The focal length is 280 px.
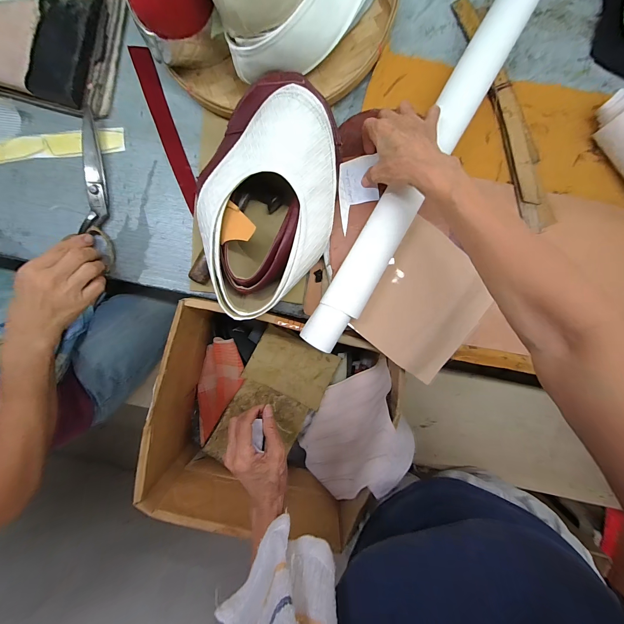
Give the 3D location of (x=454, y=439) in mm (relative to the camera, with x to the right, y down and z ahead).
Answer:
(350, 313, 695)

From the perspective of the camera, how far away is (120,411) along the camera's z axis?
1.056 m

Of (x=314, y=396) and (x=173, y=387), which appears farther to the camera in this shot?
(x=314, y=396)

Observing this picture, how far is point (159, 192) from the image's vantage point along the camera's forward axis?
1.403 feet

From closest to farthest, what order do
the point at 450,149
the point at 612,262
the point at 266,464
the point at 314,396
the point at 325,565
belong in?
1. the point at 325,565
2. the point at 266,464
3. the point at 450,149
4. the point at 612,262
5. the point at 314,396

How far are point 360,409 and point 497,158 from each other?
0.463 metres

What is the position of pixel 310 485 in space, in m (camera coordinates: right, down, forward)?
(-0.003, 0.337, 0.551)

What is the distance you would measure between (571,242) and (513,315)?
0.906ft

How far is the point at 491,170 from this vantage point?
1.343 feet

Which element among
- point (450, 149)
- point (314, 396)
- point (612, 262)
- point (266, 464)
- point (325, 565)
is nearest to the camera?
point (325, 565)

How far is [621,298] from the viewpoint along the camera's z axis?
0.424 metres

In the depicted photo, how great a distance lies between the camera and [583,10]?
0.390 m

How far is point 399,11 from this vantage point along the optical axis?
1.323ft

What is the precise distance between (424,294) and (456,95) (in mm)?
254

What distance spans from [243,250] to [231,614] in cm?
37.9

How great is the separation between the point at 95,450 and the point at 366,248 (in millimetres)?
1179

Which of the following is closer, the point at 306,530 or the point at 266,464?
the point at 266,464

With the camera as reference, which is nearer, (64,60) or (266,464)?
(266,464)

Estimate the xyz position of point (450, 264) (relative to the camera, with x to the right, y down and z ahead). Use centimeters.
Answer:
(19.4, -6.6, 39.8)

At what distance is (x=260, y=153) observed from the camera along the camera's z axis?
330 millimetres

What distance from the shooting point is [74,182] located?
17.30 inches

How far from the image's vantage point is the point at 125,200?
0.429m

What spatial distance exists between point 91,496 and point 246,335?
0.926 m
